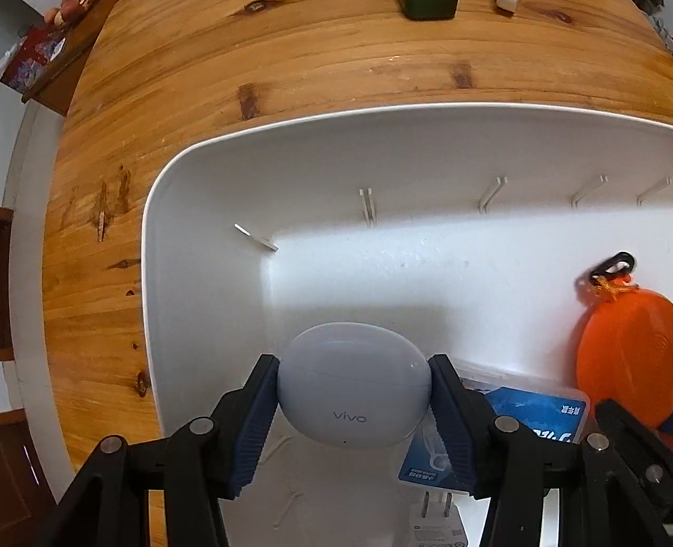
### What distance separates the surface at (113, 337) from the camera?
That's 184mm.

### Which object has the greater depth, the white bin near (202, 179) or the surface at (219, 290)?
The surface at (219, 290) is further.

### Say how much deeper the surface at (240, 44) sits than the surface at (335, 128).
The surface at (240, 44) is farther by 107mm.

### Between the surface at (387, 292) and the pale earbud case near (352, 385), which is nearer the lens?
The pale earbud case near (352, 385) is in front.

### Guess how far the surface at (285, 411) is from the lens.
Roughly 104mm.

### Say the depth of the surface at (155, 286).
About 87mm.

